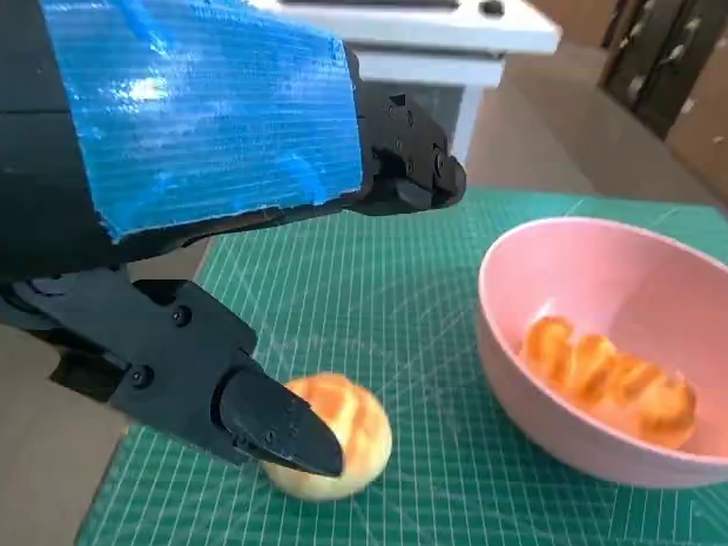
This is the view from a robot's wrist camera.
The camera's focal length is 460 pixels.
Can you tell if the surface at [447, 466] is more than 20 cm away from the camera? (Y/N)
Y

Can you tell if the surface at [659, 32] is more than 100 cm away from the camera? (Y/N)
Y

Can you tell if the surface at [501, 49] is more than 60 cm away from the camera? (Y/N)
Y

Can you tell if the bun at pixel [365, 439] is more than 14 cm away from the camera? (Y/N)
Y

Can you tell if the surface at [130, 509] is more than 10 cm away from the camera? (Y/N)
Y

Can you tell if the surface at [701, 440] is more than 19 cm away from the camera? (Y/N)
Y

